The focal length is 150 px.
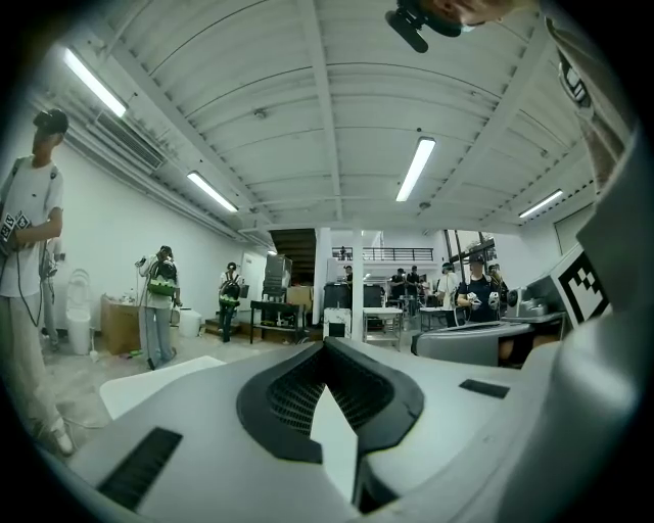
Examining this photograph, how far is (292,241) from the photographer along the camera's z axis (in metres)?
4.395

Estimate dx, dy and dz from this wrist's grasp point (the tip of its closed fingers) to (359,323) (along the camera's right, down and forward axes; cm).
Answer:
(61.9, 116.1, 279.9)

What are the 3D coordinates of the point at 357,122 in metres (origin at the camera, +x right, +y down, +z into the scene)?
(0.334, -1.587, 1.374)

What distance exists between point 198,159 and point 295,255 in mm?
3483

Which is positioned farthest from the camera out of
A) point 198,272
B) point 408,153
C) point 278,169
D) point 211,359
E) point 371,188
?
point 198,272

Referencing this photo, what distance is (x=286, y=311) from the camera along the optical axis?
271.2 cm

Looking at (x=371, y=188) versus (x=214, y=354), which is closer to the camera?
(x=214, y=354)

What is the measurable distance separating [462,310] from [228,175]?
14.855ft

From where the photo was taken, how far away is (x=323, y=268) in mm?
4168

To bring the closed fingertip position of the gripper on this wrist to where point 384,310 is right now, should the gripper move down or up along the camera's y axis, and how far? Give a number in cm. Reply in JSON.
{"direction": "down", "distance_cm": 90.2}

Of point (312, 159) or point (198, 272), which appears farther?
point (198, 272)

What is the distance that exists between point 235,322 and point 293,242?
2.663 metres

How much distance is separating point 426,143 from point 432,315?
297.5 centimetres

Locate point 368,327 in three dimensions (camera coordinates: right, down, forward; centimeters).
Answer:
(90.6, 145.1, 321.8)

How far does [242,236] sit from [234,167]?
8.086 ft

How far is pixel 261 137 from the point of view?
5.126 feet

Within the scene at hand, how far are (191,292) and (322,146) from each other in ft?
13.059

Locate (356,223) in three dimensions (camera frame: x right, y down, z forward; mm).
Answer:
(656, -898, 3452)

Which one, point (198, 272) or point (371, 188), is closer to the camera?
point (371, 188)

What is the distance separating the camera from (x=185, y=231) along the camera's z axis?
2.703 metres

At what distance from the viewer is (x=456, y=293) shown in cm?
224.2

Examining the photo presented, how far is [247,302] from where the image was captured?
5090 millimetres

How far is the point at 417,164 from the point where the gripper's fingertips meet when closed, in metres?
2.205

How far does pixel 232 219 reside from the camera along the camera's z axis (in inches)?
143.96

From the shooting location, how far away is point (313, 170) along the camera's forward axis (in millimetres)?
2192

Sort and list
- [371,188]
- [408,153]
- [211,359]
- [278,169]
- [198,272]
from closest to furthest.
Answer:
[211,359]
[408,153]
[278,169]
[371,188]
[198,272]

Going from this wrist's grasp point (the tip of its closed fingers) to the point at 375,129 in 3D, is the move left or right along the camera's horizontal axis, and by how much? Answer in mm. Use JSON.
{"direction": "right", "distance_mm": 556}
